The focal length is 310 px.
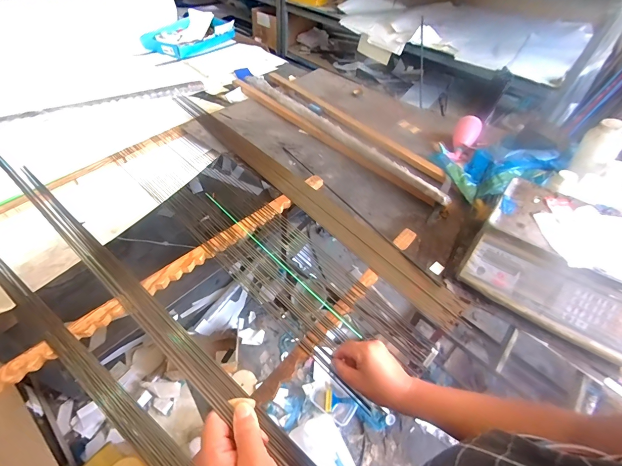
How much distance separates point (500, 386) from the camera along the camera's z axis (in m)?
1.275

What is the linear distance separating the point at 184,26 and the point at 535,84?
5.343 ft

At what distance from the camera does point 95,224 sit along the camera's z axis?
85.4cm

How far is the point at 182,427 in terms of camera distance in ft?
4.063

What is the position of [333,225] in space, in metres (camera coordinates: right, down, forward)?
(0.055, -0.018, 0.776)

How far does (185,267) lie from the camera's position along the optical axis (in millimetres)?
689

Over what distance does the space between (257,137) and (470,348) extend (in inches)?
50.54

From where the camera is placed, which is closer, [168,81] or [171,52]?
[168,81]

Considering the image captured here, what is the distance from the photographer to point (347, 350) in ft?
1.521

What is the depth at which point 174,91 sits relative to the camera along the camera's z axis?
46.93 inches

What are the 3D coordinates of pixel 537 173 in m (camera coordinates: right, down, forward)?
(0.656, -0.174, 0.916)

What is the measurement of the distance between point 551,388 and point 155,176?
1598mm

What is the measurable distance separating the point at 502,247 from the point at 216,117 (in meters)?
0.954

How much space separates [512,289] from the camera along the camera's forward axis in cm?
64.5

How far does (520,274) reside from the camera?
0.643 m

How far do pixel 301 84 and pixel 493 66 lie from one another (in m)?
0.942

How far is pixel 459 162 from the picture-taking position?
39.57 inches

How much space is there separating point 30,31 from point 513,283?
2.012 metres

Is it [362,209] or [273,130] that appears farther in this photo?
[273,130]

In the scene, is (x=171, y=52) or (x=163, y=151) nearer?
(x=163, y=151)

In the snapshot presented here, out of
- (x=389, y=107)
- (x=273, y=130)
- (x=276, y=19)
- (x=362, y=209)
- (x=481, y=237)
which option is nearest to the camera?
(x=481, y=237)

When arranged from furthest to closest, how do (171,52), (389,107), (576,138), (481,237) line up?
(576,138), (171,52), (389,107), (481,237)

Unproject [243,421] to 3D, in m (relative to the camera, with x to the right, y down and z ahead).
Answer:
(-0.063, 0.174, 0.291)
